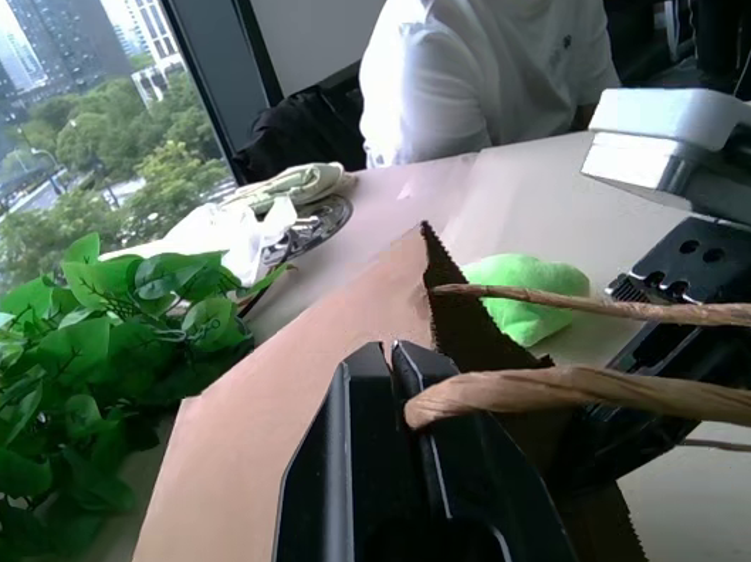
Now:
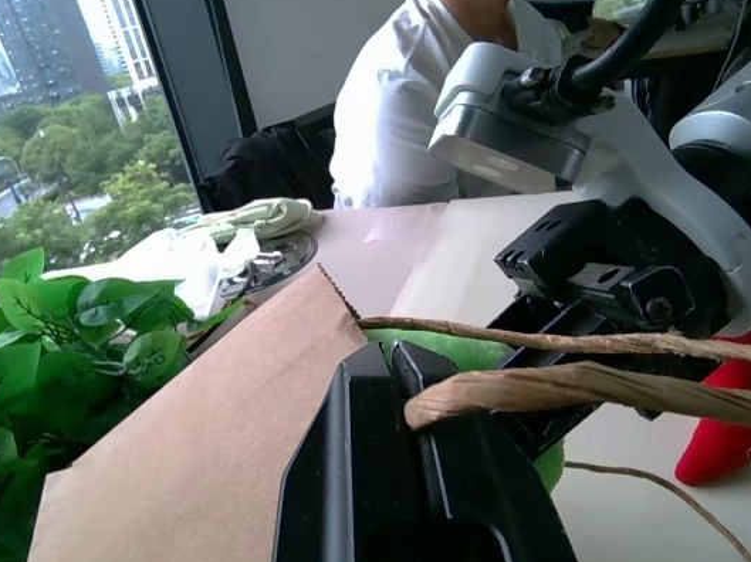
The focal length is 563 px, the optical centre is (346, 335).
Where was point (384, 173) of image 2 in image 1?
[412, 130]
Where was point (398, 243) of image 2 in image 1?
[431, 197]
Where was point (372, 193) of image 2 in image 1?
[402, 151]
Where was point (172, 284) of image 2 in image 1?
[218, 255]
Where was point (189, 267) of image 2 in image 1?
[232, 238]
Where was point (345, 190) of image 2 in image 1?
[376, 149]
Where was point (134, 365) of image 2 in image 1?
[192, 331]
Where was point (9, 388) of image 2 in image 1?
[86, 359]
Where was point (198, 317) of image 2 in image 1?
[245, 284]
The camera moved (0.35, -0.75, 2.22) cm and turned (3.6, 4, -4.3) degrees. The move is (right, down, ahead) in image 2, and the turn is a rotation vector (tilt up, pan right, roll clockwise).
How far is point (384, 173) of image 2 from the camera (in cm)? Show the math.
Same point in image 1: (412, 130)
Lens distortion: small
Corrected for the turn = (412, 130) rotated by (-3.6, -4, 4.3) degrees = (385, 174)
Parallax in x = 385 - 384 = 1 px, too small to triangulate
Depth ~ 80.1 cm
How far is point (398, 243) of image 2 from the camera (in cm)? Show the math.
Same point in image 1: (431, 197)
Lens distortion: small
Corrected for the turn = (431, 197) rotated by (-3.6, -4, 4.3) degrees = (399, 240)
Parallax in y = 240 - 243 = -3 px, too small to triangulate
Depth ~ 64.1 cm
